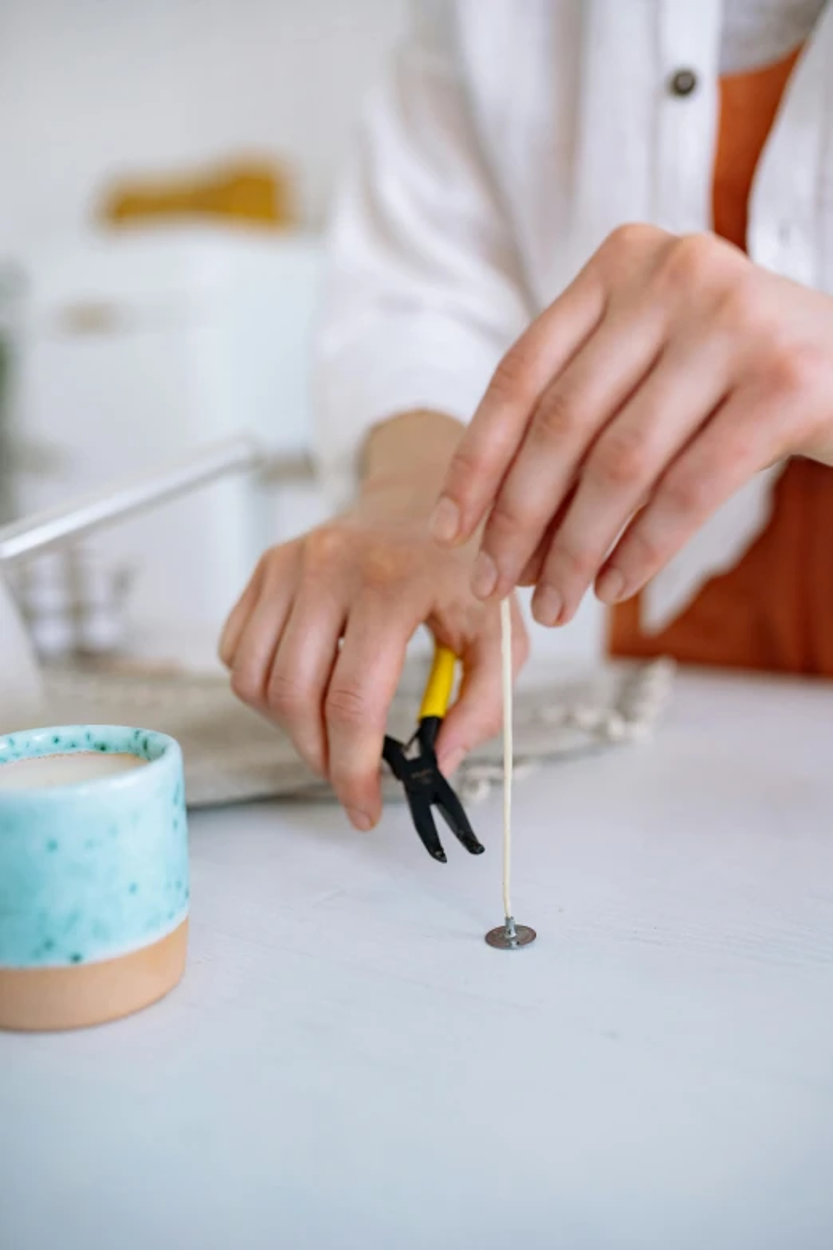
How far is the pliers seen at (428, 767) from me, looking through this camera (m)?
around 0.48 m
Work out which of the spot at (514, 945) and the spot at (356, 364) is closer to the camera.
the spot at (514, 945)
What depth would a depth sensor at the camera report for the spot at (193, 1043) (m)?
around 0.39 m
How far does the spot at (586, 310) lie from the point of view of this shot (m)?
around 0.42 m
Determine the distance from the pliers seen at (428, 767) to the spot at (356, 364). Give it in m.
around 0.22 m
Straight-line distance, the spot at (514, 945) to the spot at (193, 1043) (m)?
around 0.08 m
